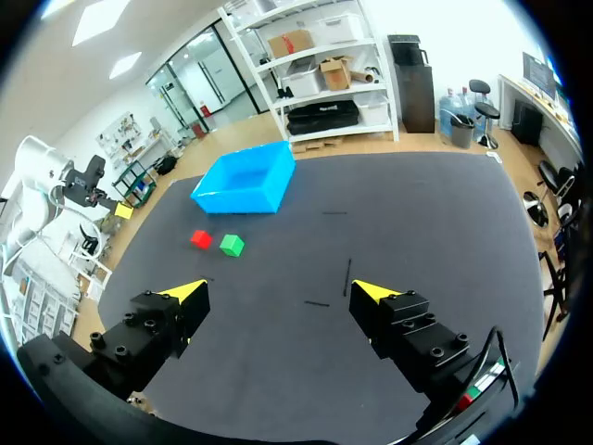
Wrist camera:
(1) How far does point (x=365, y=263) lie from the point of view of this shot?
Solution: Approximately 26.3 cm.
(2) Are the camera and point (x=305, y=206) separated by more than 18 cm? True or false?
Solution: True.
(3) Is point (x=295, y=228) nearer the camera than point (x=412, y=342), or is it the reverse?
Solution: Point (x=412, y=342).
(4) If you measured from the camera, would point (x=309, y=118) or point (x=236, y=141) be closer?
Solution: Point (x=309, y=118).
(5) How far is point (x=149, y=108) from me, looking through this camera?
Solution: Approximately 335.3 cm.
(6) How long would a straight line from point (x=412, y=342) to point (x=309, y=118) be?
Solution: Approximately 200.1 cm.
